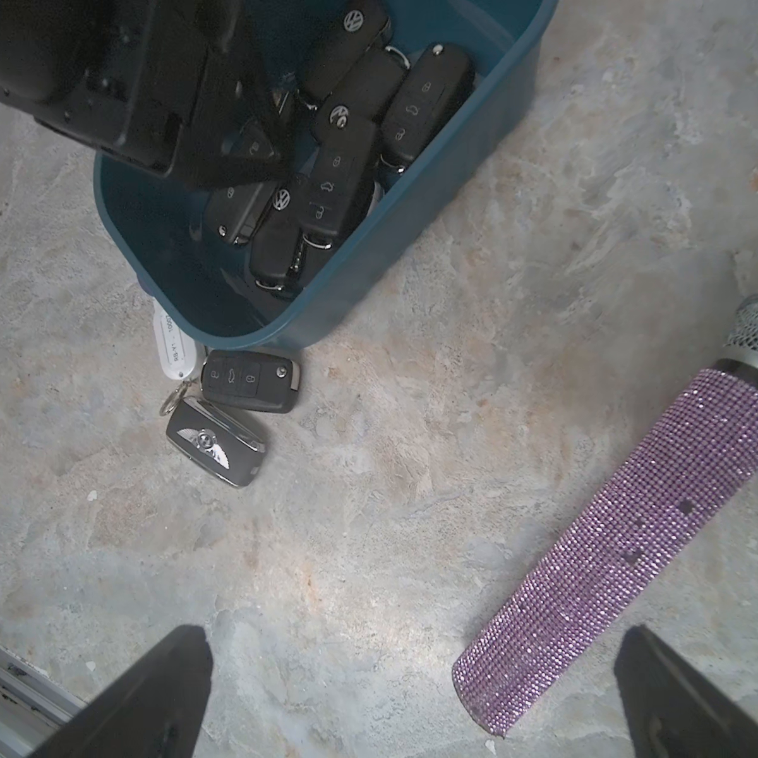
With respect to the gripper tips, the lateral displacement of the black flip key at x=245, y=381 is 0.106 m left.
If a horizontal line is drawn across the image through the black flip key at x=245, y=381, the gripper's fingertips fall below it.
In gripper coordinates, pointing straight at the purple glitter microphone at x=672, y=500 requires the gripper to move down.
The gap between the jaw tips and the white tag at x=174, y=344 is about 0.268 m.
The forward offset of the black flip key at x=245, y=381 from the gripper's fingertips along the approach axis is 0.181 m.
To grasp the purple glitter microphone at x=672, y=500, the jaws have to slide right.
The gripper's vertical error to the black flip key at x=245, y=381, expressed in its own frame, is 0.024 m down.
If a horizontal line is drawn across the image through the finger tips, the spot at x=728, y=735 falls below it.
